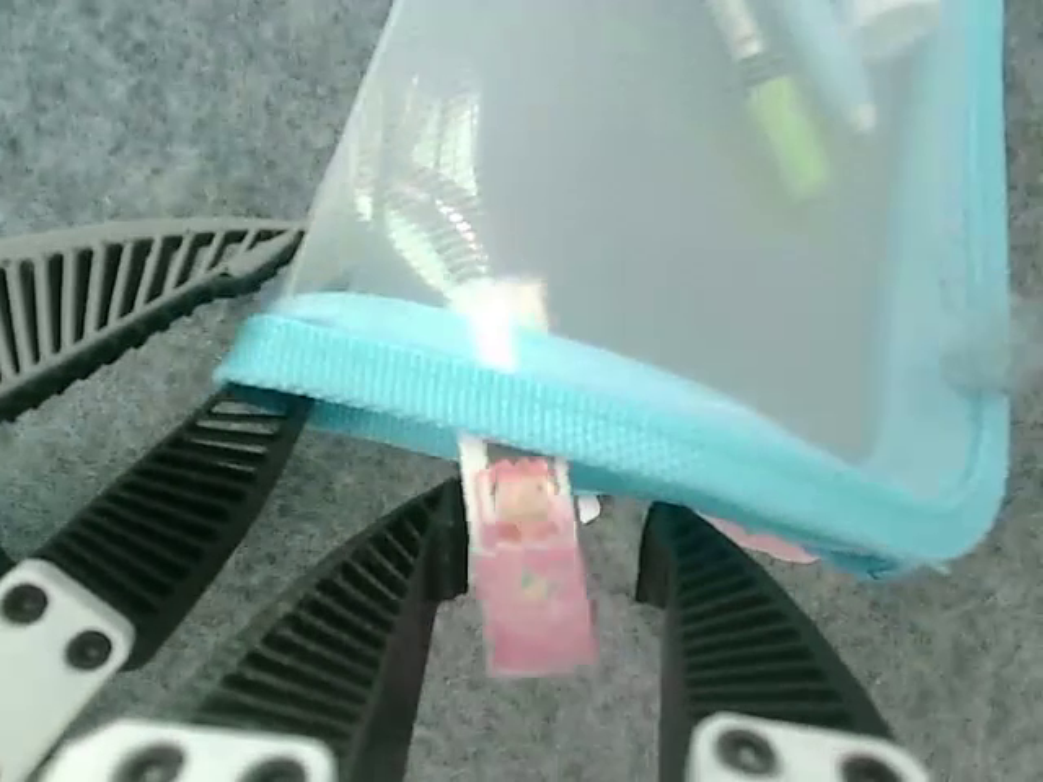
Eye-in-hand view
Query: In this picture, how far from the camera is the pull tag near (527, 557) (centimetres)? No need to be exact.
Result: It's roughly 11 cm from the lens.
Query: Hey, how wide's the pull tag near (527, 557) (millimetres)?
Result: Just about 16 mm.
